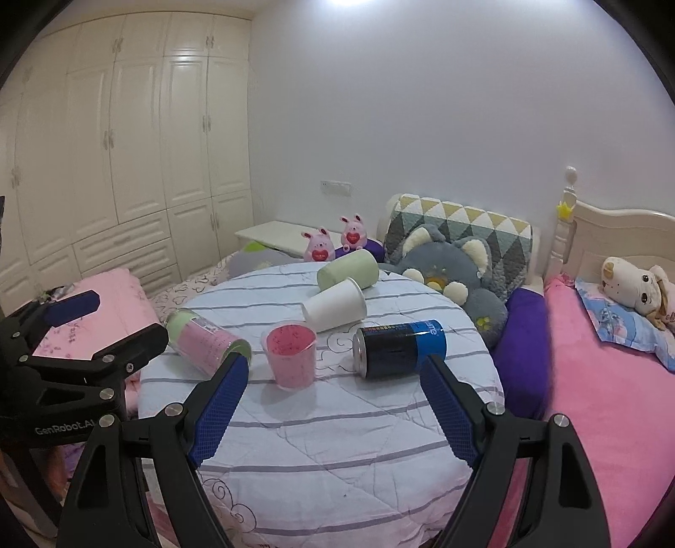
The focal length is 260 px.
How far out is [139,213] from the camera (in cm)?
141.1

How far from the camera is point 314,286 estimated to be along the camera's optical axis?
0.54 meters

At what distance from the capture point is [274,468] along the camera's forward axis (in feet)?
0.67

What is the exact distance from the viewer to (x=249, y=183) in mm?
2081

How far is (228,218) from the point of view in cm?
203.9

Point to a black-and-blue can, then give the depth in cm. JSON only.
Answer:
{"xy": [398, 347], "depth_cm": 29.6}

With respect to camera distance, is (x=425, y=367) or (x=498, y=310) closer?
(x=425, y=367)

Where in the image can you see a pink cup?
(291,354)

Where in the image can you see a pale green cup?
(348, 274)

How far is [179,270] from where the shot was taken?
1.82 meters

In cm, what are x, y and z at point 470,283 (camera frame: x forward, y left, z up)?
(85.7, -50.3, 2.0)

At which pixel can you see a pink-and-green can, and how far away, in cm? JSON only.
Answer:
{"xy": [206, 341], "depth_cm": 29.1}

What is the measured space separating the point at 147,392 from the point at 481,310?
0.91m

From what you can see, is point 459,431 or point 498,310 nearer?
point 459,431

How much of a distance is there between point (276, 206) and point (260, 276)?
1549 mm

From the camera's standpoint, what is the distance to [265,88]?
1.55 metres

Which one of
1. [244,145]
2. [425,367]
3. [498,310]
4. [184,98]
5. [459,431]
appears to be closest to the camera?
[459,431]

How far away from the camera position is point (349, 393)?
298mm

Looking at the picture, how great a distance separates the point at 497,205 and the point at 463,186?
0.19m

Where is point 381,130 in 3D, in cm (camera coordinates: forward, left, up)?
(120.0, -26.0, 85.5)

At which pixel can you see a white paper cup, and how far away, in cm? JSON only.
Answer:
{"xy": [335, 304], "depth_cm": 39.0}

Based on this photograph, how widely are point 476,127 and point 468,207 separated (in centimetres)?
39.9
